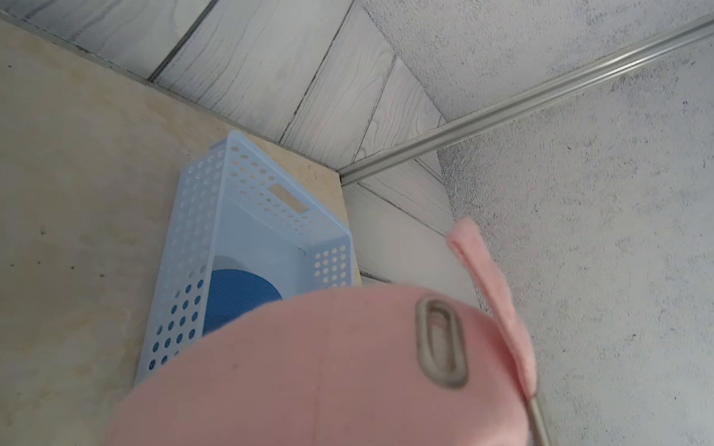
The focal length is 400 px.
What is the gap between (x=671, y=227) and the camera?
1.976ft

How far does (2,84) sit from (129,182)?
11.1cm

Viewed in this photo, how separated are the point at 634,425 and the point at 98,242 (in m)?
0.776

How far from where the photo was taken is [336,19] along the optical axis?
476 mm

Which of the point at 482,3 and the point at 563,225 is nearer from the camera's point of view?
the point at 482,3

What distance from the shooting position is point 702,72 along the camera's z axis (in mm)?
601

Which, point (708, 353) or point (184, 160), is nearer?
point (184, 160)

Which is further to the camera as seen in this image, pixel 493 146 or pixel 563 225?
pixel 493 146

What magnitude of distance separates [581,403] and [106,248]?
0.711 m

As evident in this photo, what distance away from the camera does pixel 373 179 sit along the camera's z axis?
0.860m

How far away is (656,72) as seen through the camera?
0.635 m

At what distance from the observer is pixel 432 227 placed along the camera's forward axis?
2.620 ft

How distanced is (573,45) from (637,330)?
455mm

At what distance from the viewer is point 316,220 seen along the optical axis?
609 mm

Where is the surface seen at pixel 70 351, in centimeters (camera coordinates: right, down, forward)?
(-21.8, 9.4, 35.3)

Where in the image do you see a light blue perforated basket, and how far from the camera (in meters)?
(206,231), 0.407 meters

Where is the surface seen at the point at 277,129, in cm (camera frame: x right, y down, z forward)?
(-11.6, -13.5, 65.2)

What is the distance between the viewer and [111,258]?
403 millimetres
